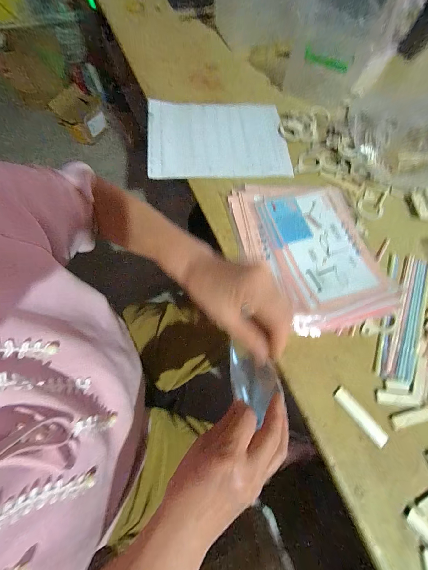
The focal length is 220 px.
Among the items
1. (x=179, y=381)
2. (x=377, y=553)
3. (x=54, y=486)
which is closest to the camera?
(x=54, y=486)

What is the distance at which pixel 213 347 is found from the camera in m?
0.413

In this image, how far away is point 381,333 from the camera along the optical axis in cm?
32.2

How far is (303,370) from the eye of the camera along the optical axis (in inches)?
12.19

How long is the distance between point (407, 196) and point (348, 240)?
0.565 ft

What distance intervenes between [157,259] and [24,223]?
0.433 feet

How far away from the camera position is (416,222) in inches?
15.87

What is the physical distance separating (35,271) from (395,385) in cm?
47.2

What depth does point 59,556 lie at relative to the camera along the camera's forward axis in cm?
18.7

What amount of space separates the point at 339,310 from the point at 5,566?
40.7 centimetres

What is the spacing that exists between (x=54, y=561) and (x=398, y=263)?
0.552 meters

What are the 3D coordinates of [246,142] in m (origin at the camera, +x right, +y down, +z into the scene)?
(0.068, -0.296, 0.447)

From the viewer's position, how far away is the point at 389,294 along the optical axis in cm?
33.2

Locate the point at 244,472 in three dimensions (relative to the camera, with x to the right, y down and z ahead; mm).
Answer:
(26, 162, 187)

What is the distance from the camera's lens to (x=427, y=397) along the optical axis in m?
0.296

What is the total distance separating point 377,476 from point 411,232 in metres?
0.392

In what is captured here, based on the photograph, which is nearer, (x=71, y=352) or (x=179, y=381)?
(x=71, y=352)

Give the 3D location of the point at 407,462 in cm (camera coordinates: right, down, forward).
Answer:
(24.6, 22.6, 27.4)

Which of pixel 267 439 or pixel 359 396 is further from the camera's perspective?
pixel 359 396

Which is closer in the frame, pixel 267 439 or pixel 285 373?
pixel 267 439

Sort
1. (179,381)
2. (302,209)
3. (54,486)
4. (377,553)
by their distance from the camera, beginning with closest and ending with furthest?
(54,486) → (377,553) → (302,209) → (179,381)

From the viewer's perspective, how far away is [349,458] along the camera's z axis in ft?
0.902

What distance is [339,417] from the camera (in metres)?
0.287
